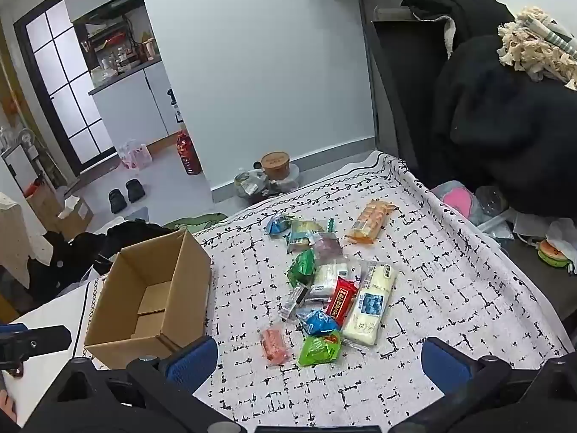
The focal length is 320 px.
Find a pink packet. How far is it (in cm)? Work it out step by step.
Location: (275, 345)
Edge pixels: (266, 328), (282, 364)
Span in pixels = √((282 - 266)² + (364 - 328)²) = 39 px
Actual span ≈ 5.1 cm
Depth = focal length · actual span / span in pixels = 320 · 5.1 / 39 = 41.8 cm
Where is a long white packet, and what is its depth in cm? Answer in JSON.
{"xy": [371, 305], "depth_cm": 39.2}
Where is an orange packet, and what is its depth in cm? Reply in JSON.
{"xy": [371, 220], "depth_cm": 49.9}
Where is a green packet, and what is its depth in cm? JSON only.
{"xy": [320, 351], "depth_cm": 36.7}
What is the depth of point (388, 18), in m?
0.494
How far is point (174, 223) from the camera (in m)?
1.519
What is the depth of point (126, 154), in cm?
206.6
